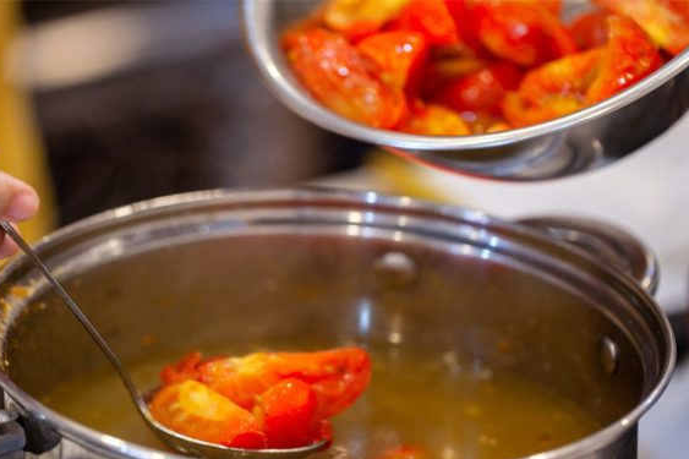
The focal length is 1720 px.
From where this photo was taken, how far away is the red tomato piece seen at (278,367)? Roughly is fine. Answer in a sentence.
Answer: The range from the camera to the red tomato piece seen at (278,367) is 632 mm.
What length does the red tomato piece seen at (278,367) have? Roughly is fine. Answer in a sentence.
Answer: In the real world, the longest dimension of the red tomato piece seen at (278,367) is about 75 mm.
How far is the metal spoon from me, looking through this camera? Roughly is fine. Use a full sentence.
Answer: The camera's distance to the metal spoon comes out to 631 mm.
